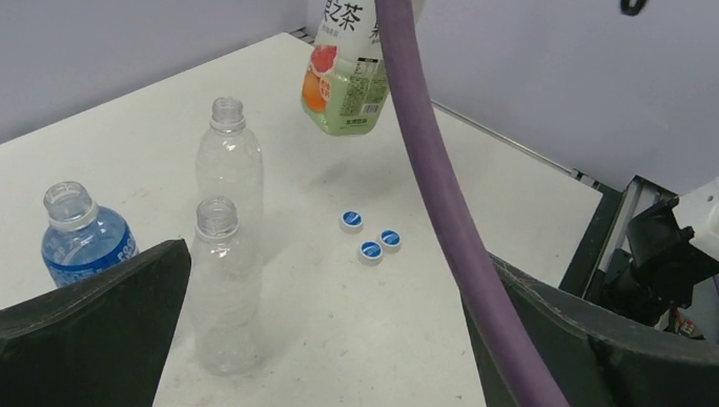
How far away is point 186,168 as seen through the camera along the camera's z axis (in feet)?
2.059

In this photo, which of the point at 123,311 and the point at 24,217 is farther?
the point at 24,217

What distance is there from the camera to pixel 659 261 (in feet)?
1.616

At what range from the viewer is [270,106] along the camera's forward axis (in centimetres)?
76.7

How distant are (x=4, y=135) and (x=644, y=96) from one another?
3.112 ft

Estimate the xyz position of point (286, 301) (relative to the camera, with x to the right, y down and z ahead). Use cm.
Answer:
(-8.2, 10.9, 50.8)

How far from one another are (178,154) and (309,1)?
1.786 ft

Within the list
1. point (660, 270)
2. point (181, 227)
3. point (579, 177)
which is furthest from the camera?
point (579, 177)

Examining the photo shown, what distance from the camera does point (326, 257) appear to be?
56.1 cm

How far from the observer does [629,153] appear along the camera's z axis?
2.552 ft

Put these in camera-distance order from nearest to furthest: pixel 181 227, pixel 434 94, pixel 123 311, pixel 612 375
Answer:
1. pixel 612 375
2. pixel 123 311
3. pixel 181 227
4. pixel 434 94

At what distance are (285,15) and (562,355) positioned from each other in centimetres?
100.3

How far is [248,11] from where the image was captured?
869 millimetres

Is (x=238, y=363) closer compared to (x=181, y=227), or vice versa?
(x=238, y=363)

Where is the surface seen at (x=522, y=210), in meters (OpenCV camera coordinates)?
(0.244, 0.011, 0.693)

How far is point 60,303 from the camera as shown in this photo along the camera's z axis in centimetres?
8.9

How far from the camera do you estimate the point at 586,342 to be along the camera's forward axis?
0.245ft

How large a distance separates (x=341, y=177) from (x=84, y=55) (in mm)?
416

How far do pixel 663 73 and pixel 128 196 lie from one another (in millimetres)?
783

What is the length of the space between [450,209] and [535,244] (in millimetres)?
615

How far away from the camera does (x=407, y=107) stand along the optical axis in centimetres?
8.2

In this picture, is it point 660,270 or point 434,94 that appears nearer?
point 660,270

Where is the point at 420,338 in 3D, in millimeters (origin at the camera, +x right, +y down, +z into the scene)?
(67, 148, 507)
